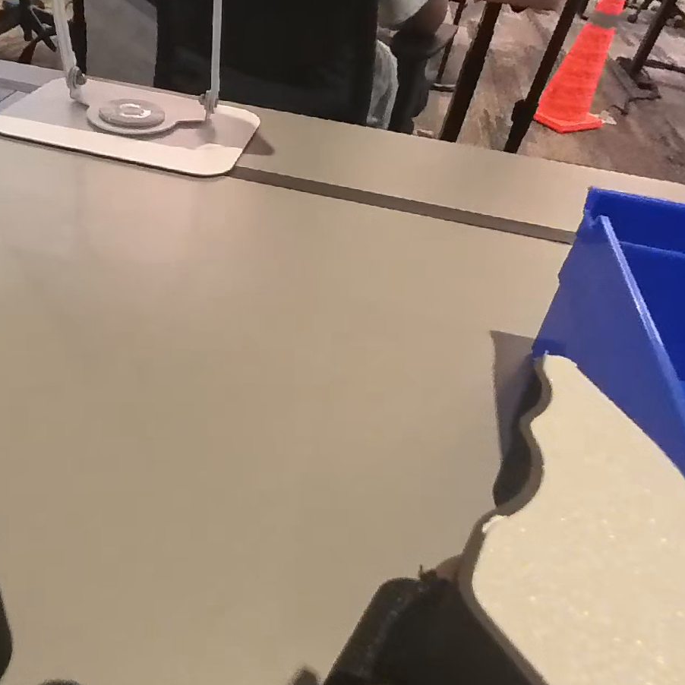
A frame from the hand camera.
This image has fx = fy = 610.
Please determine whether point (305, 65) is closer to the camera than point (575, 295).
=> Nope.
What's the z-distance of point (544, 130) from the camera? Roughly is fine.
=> About 320 centimeters.
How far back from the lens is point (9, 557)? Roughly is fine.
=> About 22 centimeters.
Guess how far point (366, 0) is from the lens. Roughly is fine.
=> About 107 centimeters.
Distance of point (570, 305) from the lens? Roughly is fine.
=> About 36 centimeters.
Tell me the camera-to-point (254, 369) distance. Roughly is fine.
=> About 34 centimeters.
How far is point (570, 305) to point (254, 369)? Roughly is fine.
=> About 17 centimeters.
